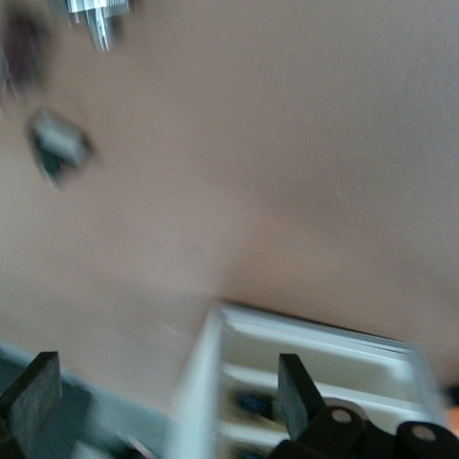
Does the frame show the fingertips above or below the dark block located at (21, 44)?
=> Below
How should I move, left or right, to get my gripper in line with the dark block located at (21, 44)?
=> Left
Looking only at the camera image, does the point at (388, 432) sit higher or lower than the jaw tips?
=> Lower
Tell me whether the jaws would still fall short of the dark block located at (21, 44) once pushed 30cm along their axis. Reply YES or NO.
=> NO
